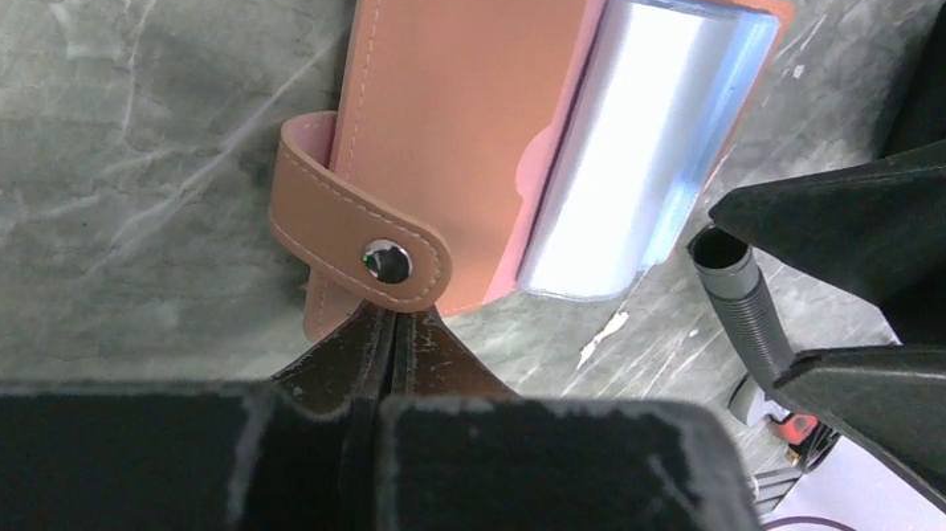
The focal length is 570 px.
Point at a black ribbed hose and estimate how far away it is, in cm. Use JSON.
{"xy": [728, 266], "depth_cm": 24.9}
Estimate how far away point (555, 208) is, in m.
0.171
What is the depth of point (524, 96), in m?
0.142
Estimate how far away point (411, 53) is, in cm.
11.9
